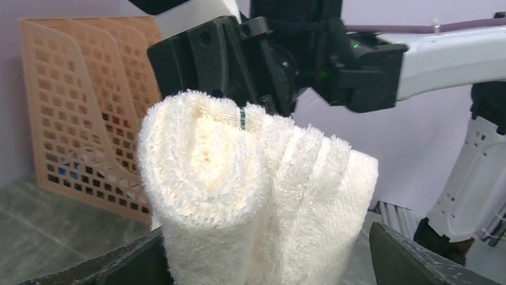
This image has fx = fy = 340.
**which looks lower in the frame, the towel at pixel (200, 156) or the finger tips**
The finger tips are lower in the frame.

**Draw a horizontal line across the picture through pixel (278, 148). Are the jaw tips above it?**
No.

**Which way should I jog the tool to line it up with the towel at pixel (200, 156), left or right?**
For the towel at pixel (200, 156), it's left.

